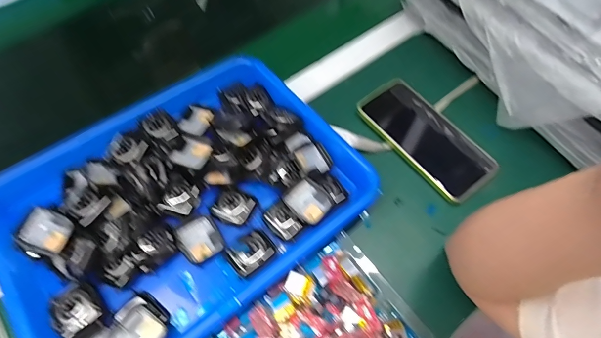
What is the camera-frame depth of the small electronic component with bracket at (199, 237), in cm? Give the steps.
Edges: (180, 250), (217, 227)
True size across the line of sight ≈ 4.0 cm
Apparent size = sqrt((217 - 180)^2 + (250 - 227)^2) = 44 px
Focal length ≈ 370 px
Depth = focal length * true size / apparent size = 370 * 4.0 / 44 = 33.6 cm
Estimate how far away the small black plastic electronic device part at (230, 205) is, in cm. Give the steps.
Edges: (217, 197), (249, 216)
True size across the line of sight ≈ 3.6 cm
Apparent size = sqrt((249 - 217)^2 + (216 - 197)^2) = 37 px
Depth = focal length * true size / apparent size = 370 * 3.6 / 37 = 36.0 cm
